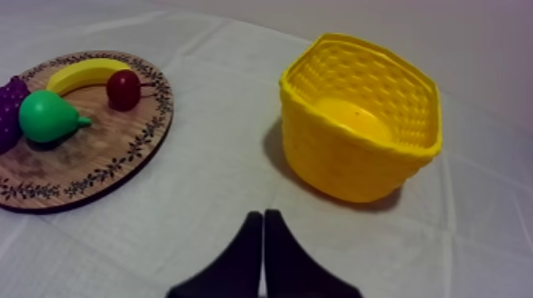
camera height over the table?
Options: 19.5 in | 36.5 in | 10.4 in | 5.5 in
10.4 in
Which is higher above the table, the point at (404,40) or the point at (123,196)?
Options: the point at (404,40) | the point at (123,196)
the point at (404,40)
